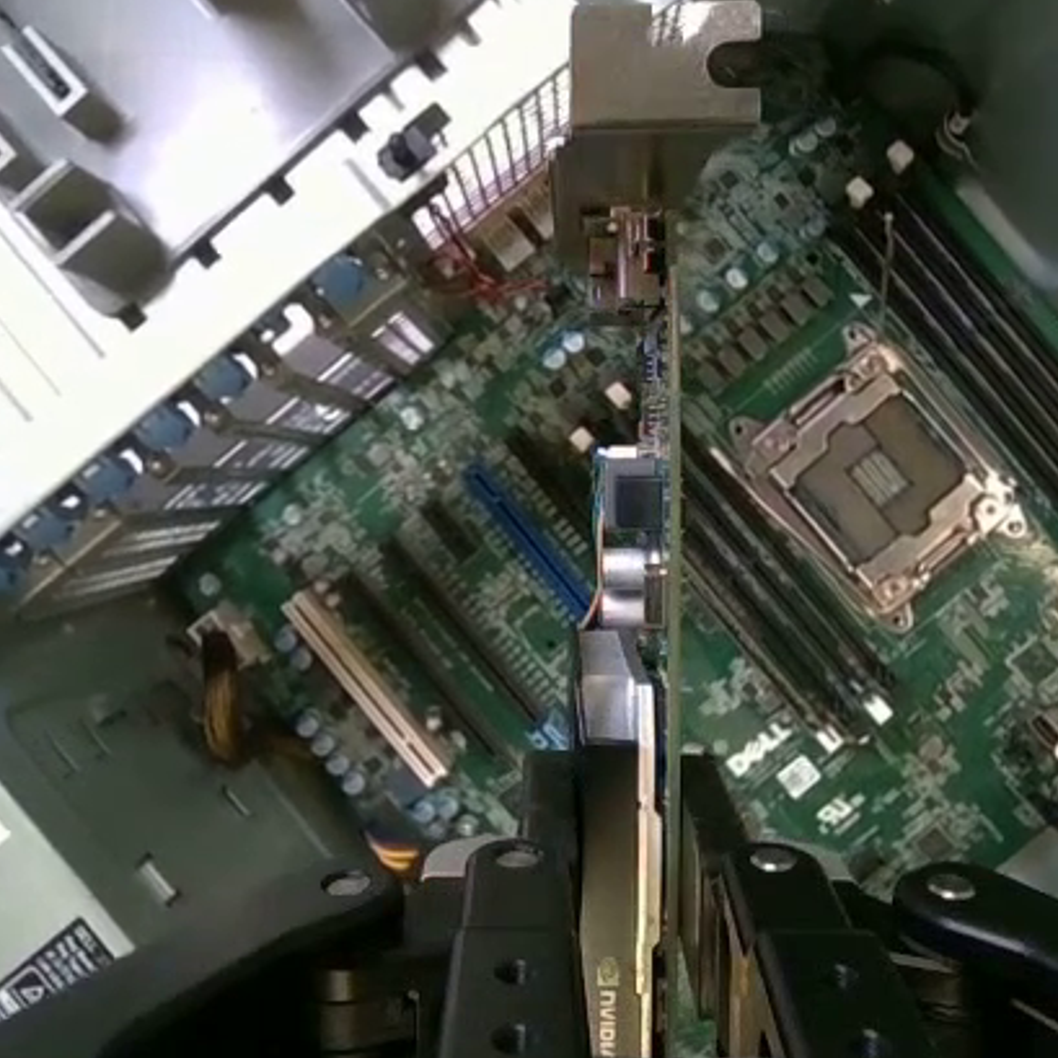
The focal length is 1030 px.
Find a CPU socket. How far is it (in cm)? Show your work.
Pixel: (867, 472)
Endpoints: (808, 396), (946, 564)
Size in the image = sqrt((946 - 808)^2 + (564 - 396)^2) = 217 px
Actual size: about 8.1 cm
Distance = focal length * actual size / size in the image = 1030 * 8.1 / 217 = 38.4 cm
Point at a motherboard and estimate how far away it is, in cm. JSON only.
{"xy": [966, 588], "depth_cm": 38.2}
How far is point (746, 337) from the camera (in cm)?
37.6
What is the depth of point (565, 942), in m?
0.09
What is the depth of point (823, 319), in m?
0.38
